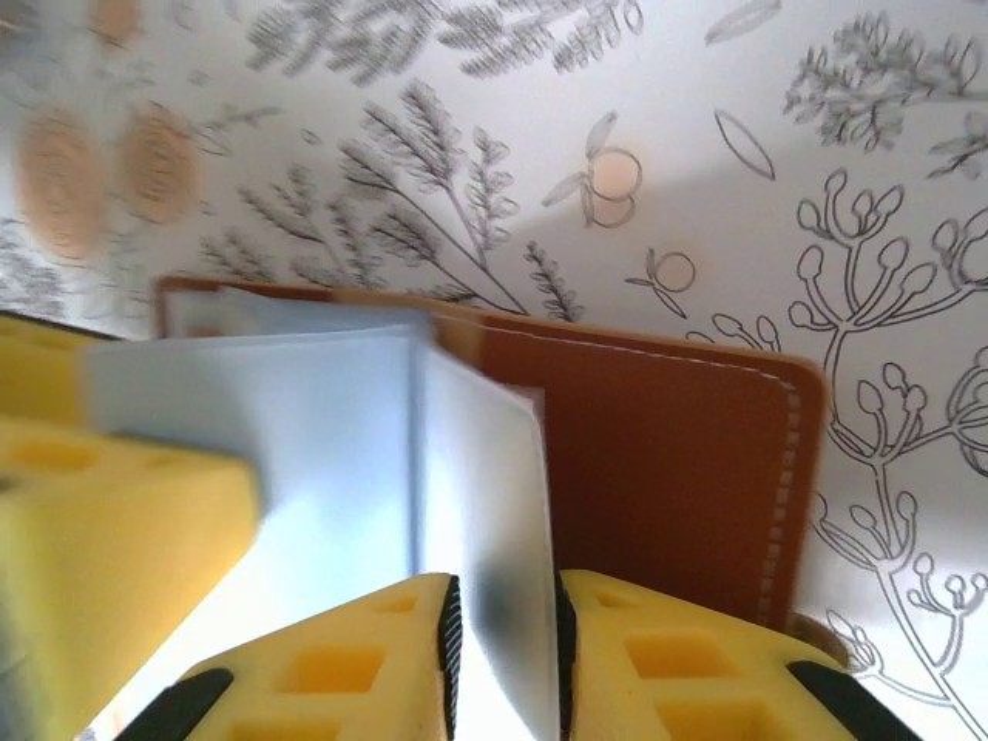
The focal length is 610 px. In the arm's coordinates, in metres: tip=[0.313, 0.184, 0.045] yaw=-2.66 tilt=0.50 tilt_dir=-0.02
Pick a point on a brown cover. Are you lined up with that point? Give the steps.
Brown cover: pixel (684, 443)
Spot straight below the gripper: (506, 599)
Offset right in the image ≈ 0.022 m
Offset up in the image ≈ 0.023 m
Image right, in the arm's axes = (cos(yaw), sin(yaw)) = (cos(-2.66), sin(-2.66)) = (-0.886, -0.463)
Image up, in the arm's axes = (-sin(yaw), cos(yaw)) = (0.463, -0.886)
Move = offset right * image right + offset up * image up = 0.022 * (-0.886, -0.463) + 0.023 * (0.463, -0.886) = (-0.009, -0.031) m
Target = tip + move = (0.313, 0.184) + (-0.009, -0.031) = (0.304, 0.153) m
Length of the move = sqrt((-0.009)^2 + (-0.031)^2) = 0.032 m
Lined up (within 0.02 m)? 0.032 >= 0.02, so no
